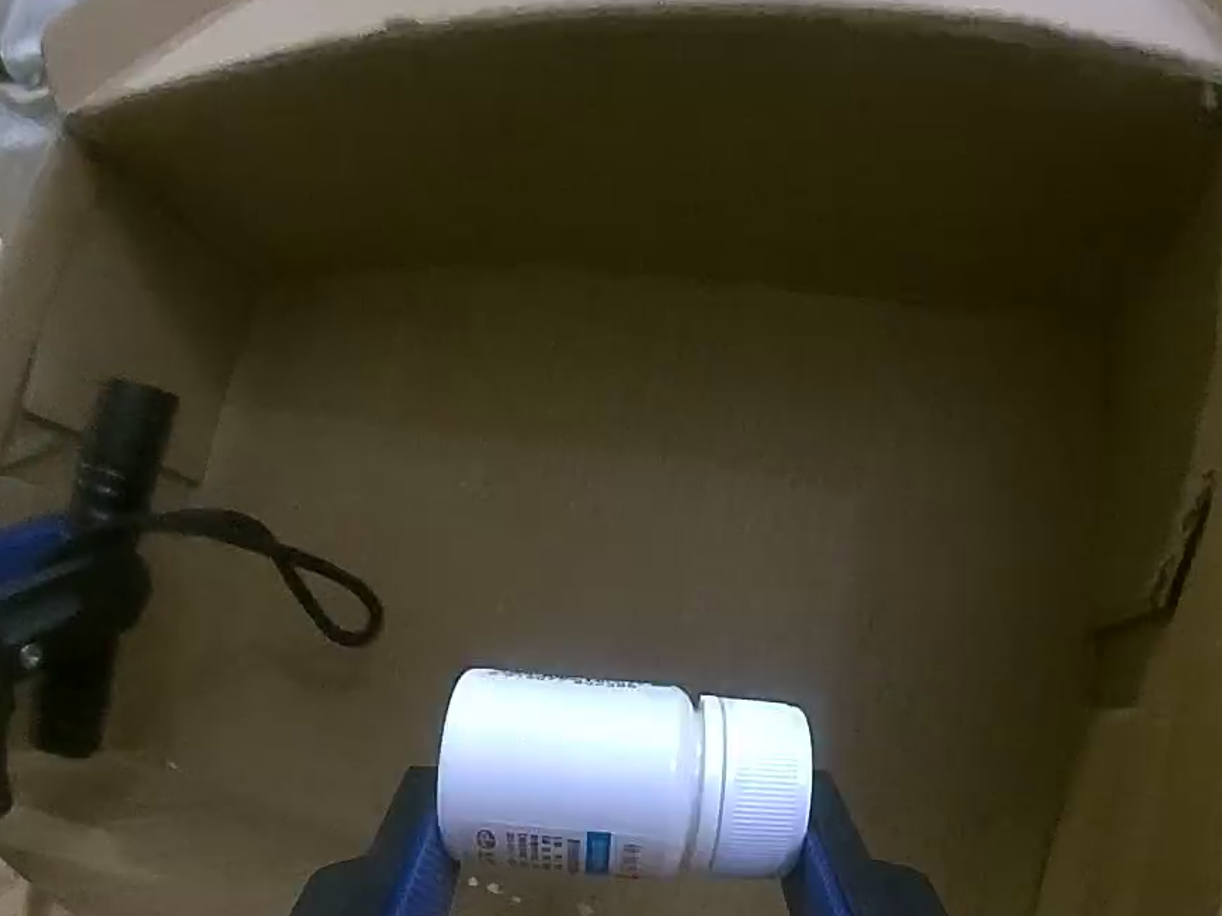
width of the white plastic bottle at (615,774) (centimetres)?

2.4 cm

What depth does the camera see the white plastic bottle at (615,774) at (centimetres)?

9.9 cm

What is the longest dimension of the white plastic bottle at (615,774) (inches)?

1.8 in

